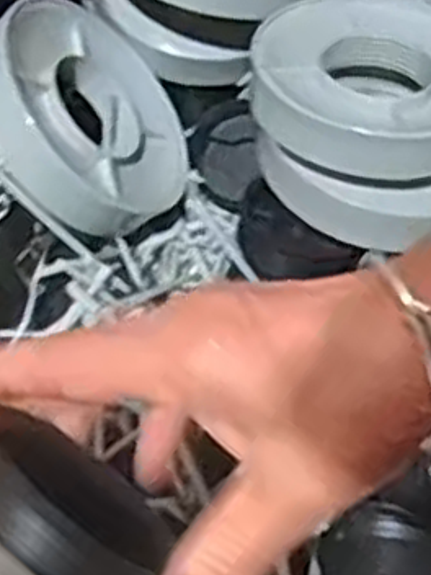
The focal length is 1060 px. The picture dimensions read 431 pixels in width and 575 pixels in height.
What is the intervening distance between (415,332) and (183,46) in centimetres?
49.7

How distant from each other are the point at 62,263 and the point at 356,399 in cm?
36.8

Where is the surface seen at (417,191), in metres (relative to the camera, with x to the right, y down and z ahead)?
(0.119, -0.056, 0.617)

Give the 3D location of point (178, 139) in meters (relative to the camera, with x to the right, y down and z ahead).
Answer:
(-0.025, -0.101, 0.715)

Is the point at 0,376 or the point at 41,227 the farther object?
the point at 41,227

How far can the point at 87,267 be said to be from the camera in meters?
0.639

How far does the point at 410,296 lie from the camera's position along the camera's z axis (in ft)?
0.960

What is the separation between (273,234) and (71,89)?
161 millimetres

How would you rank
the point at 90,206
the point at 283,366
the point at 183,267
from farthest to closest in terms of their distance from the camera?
the point at 183,267 > the point at 90,206 > the point at 283,366

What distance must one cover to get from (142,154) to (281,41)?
0.377 feet

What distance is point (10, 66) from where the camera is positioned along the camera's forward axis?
60.6 centimetres

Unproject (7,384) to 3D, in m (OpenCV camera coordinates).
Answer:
(-0.060, 0.028, 0.309)

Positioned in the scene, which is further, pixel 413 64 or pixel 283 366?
pixel 413 64

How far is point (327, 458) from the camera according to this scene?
288 millimetres

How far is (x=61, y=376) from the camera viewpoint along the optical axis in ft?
0.995

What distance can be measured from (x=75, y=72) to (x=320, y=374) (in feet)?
1.453

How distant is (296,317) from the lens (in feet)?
0.975

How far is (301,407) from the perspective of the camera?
0.289m

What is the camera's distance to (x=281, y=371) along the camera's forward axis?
11.41 inches

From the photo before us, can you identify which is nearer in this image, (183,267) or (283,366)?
(283,366)

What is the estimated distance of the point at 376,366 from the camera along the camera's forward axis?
29.1cm

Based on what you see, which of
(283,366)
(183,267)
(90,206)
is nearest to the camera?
(283,366)

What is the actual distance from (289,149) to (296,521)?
37.1 centimetres
